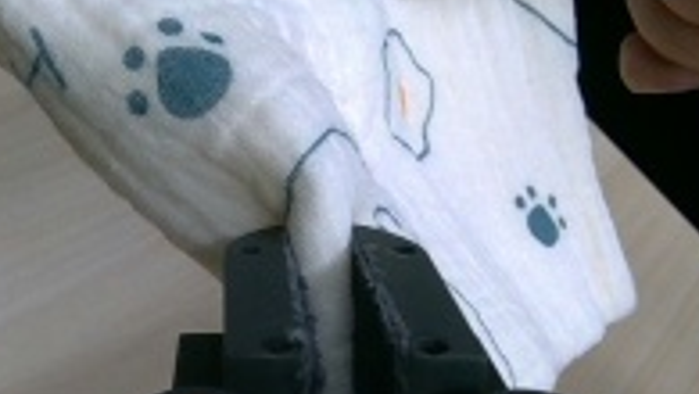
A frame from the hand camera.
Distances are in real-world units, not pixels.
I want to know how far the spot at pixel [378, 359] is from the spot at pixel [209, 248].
4.6 cm

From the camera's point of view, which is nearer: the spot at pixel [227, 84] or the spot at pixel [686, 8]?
the spot at pixel [227, 84]

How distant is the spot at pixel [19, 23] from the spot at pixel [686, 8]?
18.7 cm

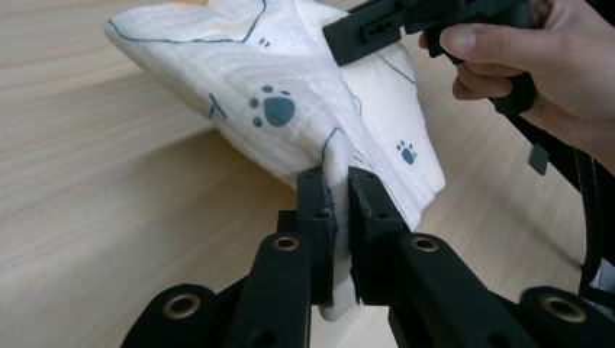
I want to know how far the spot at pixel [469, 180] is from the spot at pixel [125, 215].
27.2 cm

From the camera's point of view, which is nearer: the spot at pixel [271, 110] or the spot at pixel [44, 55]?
the spot at pixel [271, 110]

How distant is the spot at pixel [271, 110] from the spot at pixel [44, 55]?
16.7 cm

